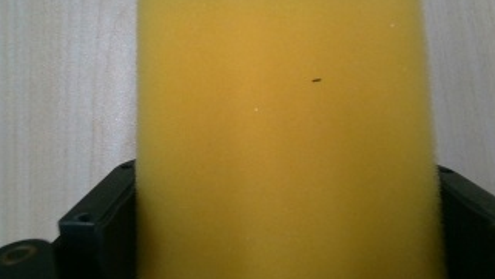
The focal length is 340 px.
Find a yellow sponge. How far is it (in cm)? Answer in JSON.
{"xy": [290, 247], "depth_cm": 6.5}
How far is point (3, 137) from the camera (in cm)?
11.3
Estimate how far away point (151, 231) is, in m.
0.068
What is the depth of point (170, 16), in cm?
8.1
